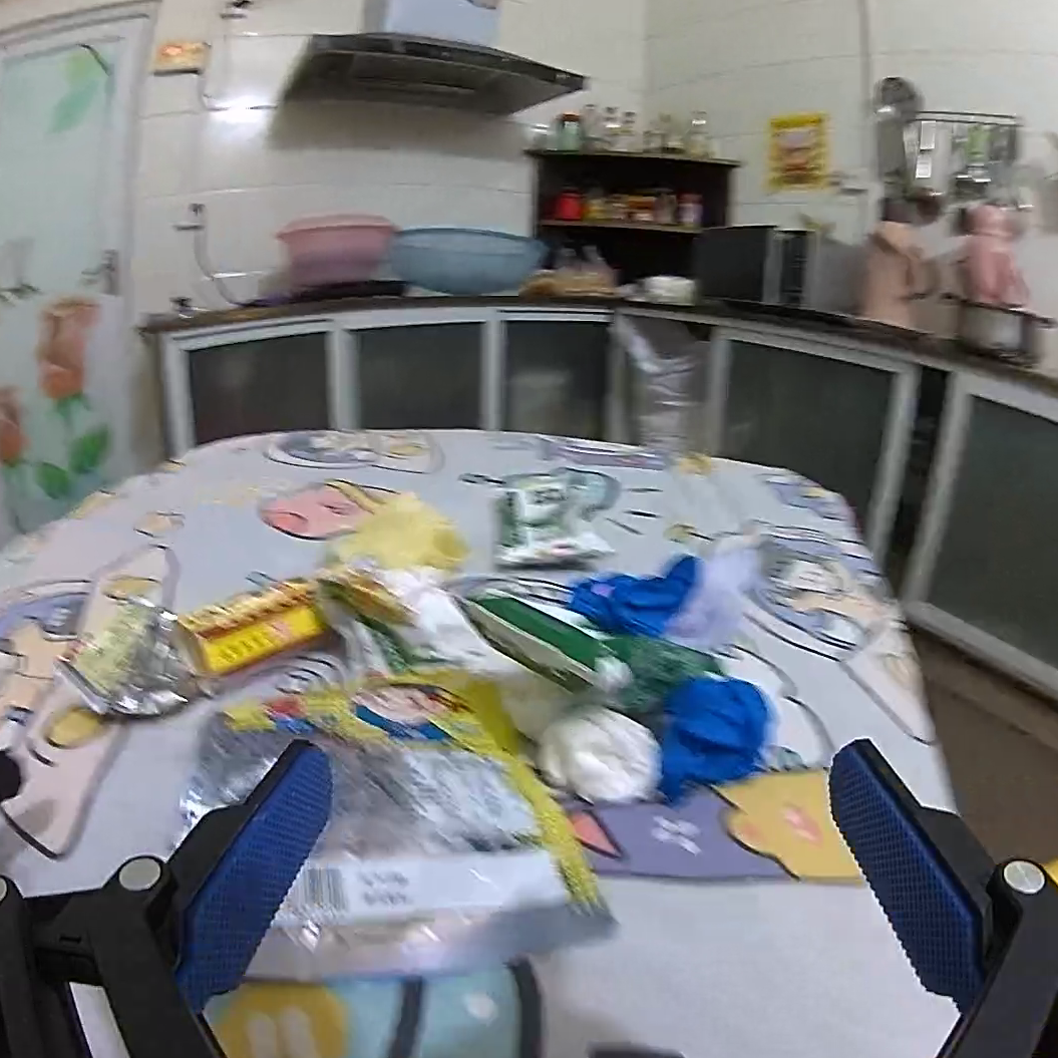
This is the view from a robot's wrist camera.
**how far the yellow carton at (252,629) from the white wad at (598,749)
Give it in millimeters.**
approx. 199 millimeters

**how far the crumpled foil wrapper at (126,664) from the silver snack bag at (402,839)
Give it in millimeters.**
approx. 188 millimeters

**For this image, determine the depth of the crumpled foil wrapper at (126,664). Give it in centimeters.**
approx. 25.9 centimeters

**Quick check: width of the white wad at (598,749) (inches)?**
approx. 2.3 inches

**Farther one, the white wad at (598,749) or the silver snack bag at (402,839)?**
the white wad

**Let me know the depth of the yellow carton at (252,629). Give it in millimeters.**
approx. 306 millimeters

